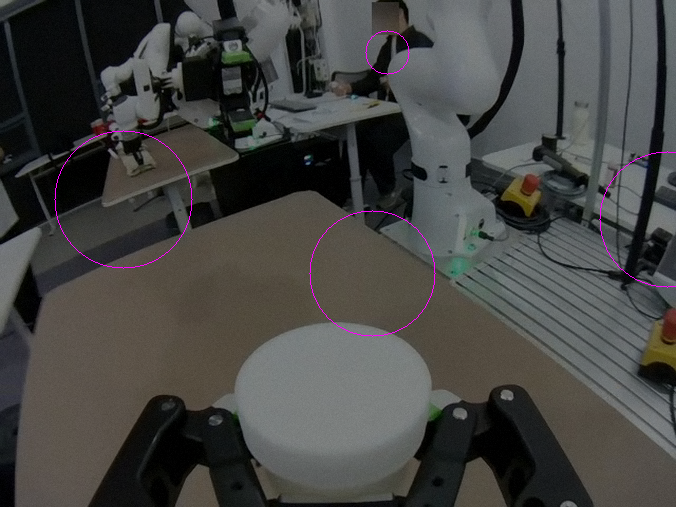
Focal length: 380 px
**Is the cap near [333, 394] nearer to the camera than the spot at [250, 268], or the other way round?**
cap near [333, 394]

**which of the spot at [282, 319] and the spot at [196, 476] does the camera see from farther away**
spot at [282, 319]

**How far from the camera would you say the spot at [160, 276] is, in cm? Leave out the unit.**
57.7

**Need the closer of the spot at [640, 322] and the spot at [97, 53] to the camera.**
spot at [640, 322]

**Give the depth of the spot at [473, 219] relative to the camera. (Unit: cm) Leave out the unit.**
71.5

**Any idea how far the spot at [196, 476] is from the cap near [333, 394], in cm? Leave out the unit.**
27.8

